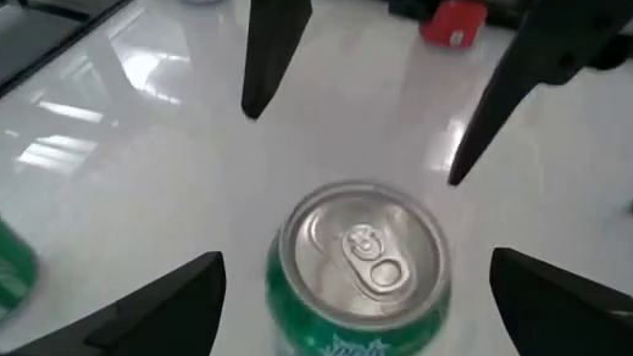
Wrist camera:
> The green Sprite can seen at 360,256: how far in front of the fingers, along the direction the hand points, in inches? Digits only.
0.6
